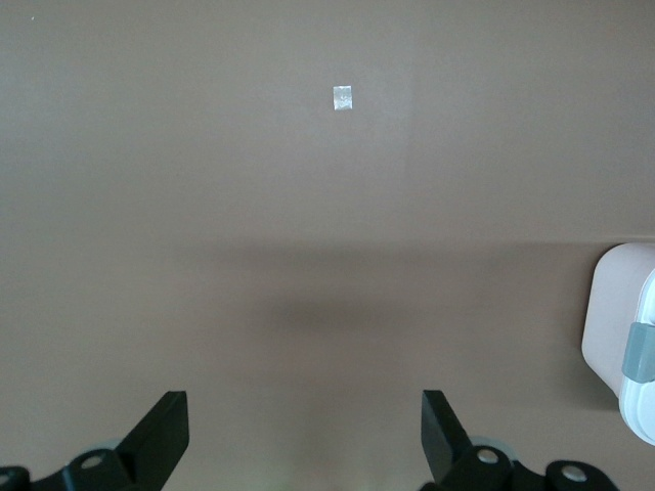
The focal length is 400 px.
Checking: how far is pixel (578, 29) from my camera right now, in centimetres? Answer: 48.2 centimetres
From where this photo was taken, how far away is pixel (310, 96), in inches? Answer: 20.2 inches
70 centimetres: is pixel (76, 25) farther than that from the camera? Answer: No
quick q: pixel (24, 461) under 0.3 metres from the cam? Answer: No
